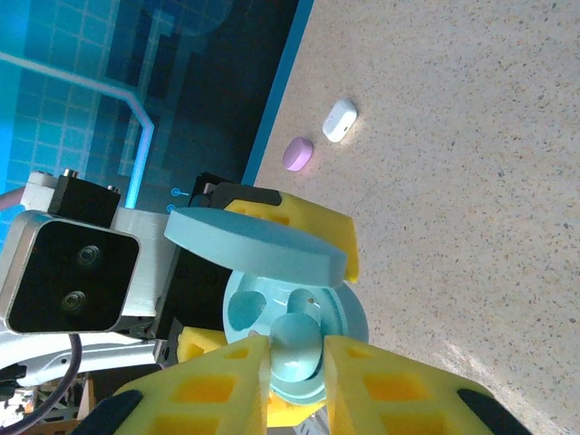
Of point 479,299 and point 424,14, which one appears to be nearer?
point 479,299

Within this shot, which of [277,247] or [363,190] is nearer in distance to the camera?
[277,247]

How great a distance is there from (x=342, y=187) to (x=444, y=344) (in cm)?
24.6

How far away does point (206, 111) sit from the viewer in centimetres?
70.3

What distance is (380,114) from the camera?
0.470 m

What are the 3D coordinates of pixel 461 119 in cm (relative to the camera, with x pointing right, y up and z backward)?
(18.0, 10.8, -37.3)

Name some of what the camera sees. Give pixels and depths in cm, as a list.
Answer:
- pale blue earbud (294,349): 9.2 cm

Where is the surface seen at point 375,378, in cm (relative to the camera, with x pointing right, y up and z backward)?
(1.7, -3.1, -7.0)

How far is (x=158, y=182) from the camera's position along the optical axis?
709mm

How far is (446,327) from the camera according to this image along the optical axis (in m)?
0.353

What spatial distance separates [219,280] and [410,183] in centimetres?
30.2

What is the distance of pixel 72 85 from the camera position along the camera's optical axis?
0.581m

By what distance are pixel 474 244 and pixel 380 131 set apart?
196 millimetres

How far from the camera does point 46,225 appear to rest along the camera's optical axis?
127mm

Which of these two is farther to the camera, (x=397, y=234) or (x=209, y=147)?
(x=209, y=147)

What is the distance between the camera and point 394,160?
0.438 m

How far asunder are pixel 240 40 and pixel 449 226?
54.3 cm

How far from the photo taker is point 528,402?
0.287 meters
